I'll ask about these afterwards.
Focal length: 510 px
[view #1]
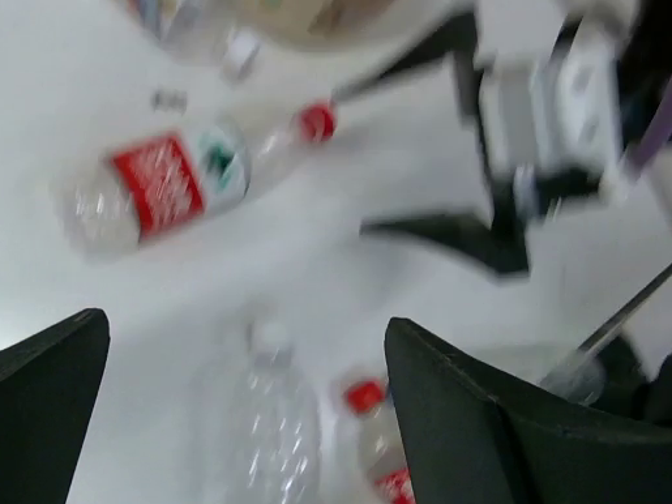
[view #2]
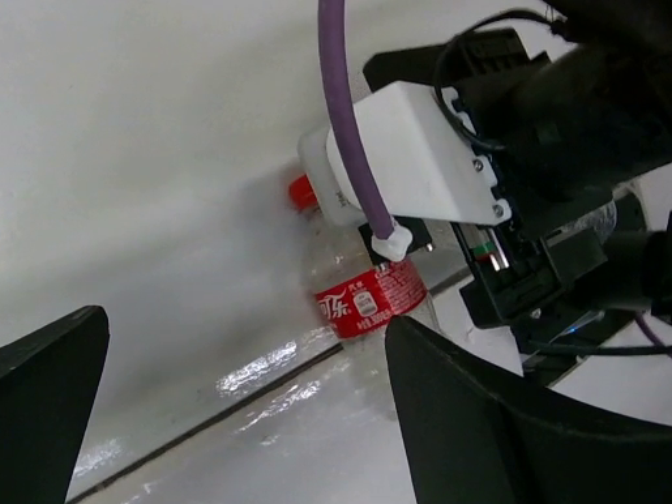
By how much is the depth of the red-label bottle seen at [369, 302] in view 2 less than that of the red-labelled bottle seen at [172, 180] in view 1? 2.3 inches.
